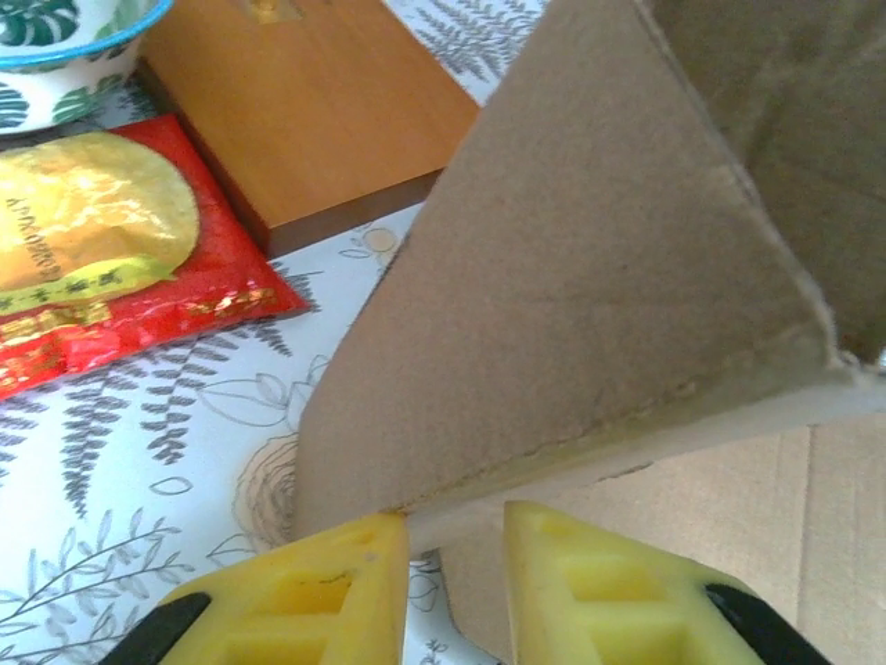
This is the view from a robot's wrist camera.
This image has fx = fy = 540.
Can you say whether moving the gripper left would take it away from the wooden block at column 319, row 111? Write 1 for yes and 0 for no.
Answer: 0
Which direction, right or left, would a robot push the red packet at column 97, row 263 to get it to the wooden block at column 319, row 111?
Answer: Right.
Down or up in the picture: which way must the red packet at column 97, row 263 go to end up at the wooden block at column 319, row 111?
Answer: Up.
